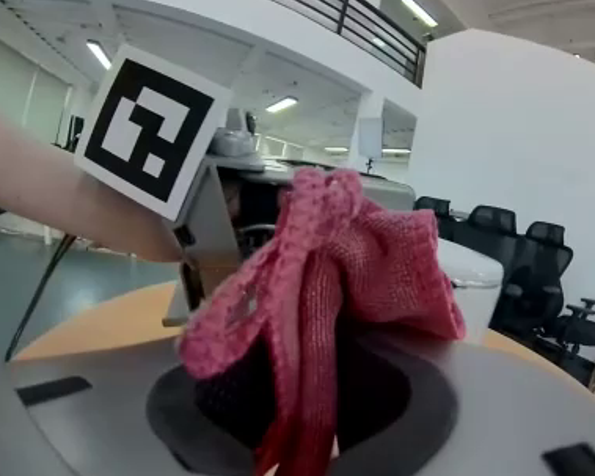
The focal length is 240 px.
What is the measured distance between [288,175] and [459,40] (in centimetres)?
424.4

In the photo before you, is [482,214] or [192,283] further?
[482,214]

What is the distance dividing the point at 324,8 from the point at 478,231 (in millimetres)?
3138

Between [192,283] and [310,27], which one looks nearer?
[192,283]

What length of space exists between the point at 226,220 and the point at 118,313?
44.2cm

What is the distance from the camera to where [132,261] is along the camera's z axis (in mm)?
2045

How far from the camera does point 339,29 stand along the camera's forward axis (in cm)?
231.1

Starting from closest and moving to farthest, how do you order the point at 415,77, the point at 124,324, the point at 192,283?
the point at 192,283 < the point at 124,324 < the point at 415,77

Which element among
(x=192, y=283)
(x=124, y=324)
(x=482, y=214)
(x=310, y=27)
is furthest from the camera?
(x=310, y=27)

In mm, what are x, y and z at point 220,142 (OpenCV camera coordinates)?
(-41, -49, 114)

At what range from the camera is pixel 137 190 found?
108 millimetres

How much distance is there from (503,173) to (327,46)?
2586mm

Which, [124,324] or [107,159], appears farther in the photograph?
[124,324]

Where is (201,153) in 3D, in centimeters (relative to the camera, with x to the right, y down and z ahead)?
(-4.6, -3.9, 10.5)

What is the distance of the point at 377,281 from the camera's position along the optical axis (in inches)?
3.50

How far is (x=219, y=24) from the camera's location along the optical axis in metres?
1.807

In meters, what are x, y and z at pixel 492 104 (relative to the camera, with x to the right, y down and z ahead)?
(2.418, -1.540, 2.103)

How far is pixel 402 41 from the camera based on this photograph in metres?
2.793

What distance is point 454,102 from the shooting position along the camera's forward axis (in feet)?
8.316

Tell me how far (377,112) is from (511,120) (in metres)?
1.714

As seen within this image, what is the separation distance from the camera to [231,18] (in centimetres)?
177.2

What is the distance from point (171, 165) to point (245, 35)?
2882 mm

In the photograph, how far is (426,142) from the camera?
2.997 meters
